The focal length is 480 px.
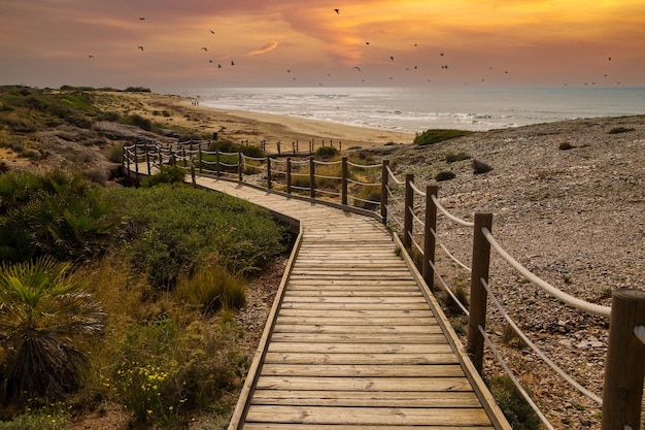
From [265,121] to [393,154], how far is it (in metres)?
48.8

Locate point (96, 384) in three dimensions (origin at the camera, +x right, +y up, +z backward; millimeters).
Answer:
(-2258, -1687, -4758)

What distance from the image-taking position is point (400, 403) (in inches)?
149

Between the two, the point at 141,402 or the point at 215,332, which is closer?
the point at 141,402

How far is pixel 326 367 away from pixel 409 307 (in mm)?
1777

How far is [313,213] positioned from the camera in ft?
38.3

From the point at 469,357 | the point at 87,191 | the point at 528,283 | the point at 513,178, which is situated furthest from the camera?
the point at 513,178

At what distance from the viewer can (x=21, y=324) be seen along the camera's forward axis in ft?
15.5

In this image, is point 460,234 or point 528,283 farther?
point 460,234

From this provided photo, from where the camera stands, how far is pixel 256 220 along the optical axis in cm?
1055

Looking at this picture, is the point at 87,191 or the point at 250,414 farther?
the point at 87,191

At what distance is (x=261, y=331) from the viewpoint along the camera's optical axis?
249 inches

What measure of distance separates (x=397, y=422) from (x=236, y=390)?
1879 mm

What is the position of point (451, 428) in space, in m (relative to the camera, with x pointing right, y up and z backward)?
(0.94, -1.55, -3.46)

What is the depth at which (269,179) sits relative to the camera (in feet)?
52.8

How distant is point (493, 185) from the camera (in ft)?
49.0

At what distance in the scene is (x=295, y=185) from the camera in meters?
18.1

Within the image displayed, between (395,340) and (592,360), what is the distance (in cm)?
241

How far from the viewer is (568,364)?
17.6 feet

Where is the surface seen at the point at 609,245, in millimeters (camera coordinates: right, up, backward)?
(5131, -553, -8523)

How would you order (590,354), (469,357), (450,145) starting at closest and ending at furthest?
(469,357) < (590,354) < (450,145)

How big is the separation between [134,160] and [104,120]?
21271 millimetres

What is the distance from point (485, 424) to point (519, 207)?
31.3 feet
